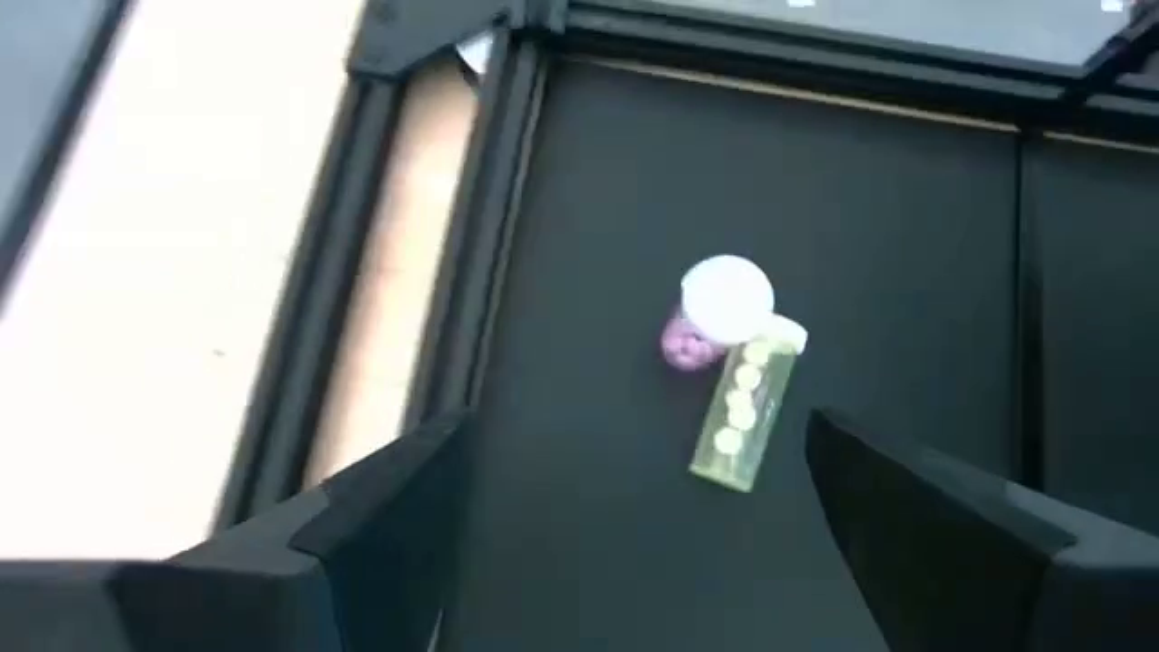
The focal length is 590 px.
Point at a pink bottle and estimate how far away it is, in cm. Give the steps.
Location: (721, 314)
Edges: (686, 273), (734, 345)
Apparent size = √((734 − 686)² + (345 − 273)²) = 87 px
Physical size ≈ 2.5 cm
Depth = focal length × physical size / apparent size = 590 × 2.5 / 87 = 17.0 cm
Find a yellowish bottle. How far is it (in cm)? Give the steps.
Location: (757, 363)
Edges: (717, 481), (779, 316)
Apparent size = √((779 − 717)² + (481 − 316)²) = 176 px
Physical size ≈ 6.4 cm
Depth = focal length × physical size / apparent size = 590 × 6.4 / 176 = 21.5 cm
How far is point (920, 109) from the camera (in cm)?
26.2
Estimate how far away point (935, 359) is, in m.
0.235
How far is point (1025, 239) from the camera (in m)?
0.248
